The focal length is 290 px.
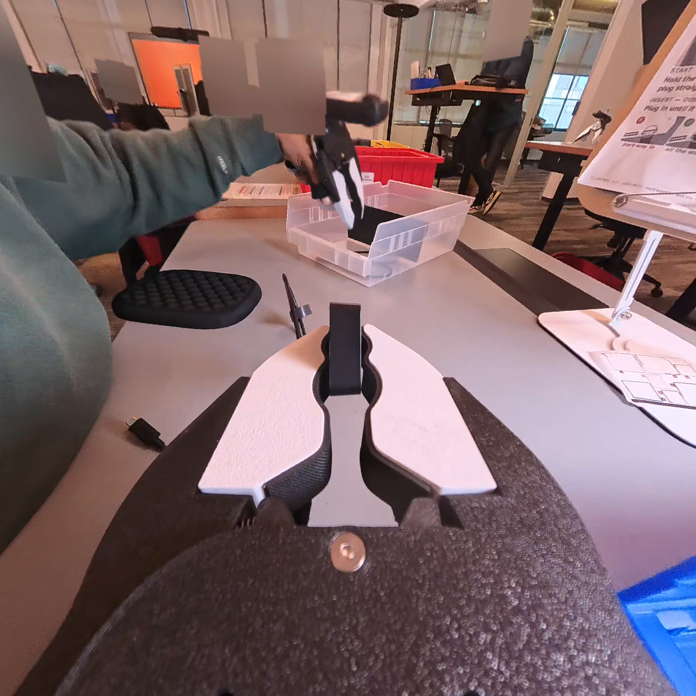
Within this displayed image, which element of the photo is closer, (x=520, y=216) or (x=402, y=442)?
(x=402, y=442)

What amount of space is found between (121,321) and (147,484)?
16.47 inches

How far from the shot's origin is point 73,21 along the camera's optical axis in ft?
13.733

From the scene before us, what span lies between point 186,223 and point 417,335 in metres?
0.862

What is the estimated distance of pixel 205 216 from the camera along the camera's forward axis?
72.1cm

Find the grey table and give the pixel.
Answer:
(471,339)

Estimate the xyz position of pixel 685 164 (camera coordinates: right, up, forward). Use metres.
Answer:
(0.310, 0.168, 0.268)

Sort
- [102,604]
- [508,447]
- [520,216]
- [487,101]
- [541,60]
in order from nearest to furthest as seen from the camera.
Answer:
[102,604] < [508,447] < [487,101] < [520,216] < [541,60]

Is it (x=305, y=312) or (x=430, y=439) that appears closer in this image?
(x=430, y=439)

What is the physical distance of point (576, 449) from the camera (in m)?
0.253

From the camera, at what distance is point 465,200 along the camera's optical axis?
1.763 feet

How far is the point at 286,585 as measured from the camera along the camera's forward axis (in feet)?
0.150

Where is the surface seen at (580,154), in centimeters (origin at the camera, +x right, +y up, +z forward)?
(137.1, 114.4, 172.5)

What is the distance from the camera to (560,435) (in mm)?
263

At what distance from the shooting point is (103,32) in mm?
4323

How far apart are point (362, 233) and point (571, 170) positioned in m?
1.912

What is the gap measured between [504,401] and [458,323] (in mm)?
139

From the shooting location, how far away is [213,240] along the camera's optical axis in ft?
2.010
